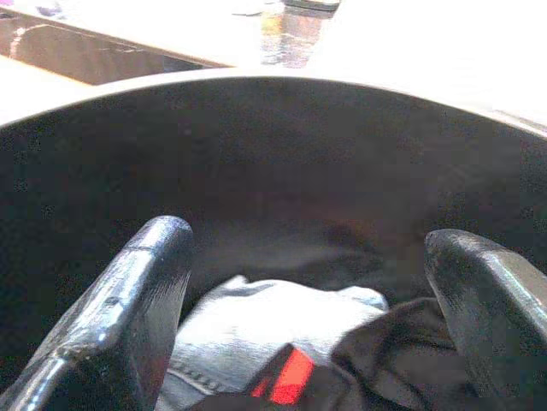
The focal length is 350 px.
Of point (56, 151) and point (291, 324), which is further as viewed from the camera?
point (291, 324)

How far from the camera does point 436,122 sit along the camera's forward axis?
0.590 feet

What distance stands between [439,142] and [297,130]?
0.250ft

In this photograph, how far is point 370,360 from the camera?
0.194 m

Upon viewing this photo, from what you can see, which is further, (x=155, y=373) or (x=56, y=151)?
(x=56, y=151)

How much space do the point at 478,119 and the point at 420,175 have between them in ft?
0.136

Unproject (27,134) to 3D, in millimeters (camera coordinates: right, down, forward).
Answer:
(-107, -30, 145)

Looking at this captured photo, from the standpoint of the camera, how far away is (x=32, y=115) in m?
0.144

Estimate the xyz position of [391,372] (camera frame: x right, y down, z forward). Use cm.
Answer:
(6.0, 9.1, 18.9)

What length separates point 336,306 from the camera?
9.30 inches

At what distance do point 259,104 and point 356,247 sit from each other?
0.123 meters

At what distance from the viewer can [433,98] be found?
0.573 feet

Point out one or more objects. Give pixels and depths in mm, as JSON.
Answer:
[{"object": "pale grey garment", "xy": [256, 321], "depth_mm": 234}]

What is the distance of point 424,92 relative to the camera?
0.579 feet

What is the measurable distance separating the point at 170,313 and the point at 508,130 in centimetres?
17.2

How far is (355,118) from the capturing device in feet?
0.621

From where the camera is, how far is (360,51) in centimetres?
20.1

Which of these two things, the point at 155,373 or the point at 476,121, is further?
the point at 476,121
